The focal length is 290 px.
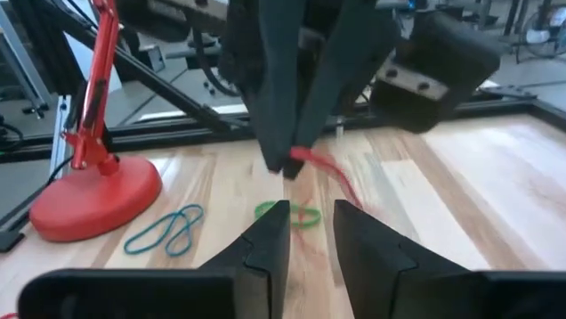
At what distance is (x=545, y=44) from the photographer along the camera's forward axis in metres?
3.328

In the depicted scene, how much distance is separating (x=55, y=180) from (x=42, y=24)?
0.705 ft

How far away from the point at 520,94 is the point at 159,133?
0.630 metres

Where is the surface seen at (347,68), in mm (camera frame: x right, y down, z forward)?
(26, -37, 117)

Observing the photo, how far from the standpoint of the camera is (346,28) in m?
0.118

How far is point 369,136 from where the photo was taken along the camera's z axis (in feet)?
1.493

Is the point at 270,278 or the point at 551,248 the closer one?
the point at 270,278

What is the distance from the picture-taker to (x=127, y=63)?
426mm

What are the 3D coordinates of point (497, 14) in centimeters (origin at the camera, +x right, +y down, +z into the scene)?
(285.9, -193.1, 381.7)

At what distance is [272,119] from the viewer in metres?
0.099

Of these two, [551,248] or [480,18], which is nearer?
[551,248]

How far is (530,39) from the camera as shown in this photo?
3.379m

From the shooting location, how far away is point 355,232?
0.081 metres

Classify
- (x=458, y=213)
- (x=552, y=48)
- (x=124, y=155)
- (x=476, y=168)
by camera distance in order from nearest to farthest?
(x=458, y=213) → (x=476, y=168) → (x=124, y=155) → (x=552, y=48)

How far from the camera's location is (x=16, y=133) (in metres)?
0.566

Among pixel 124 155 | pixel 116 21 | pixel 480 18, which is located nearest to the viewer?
pixel 116 21

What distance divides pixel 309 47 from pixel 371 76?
3.3cm

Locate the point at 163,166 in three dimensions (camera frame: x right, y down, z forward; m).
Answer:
(-0.184, 0.010, 0.445)

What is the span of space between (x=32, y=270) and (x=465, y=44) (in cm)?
40.7

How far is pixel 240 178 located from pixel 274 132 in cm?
30.3

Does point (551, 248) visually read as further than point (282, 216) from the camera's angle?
Yes

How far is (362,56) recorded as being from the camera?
121 mm

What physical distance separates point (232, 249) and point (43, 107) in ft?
14.419
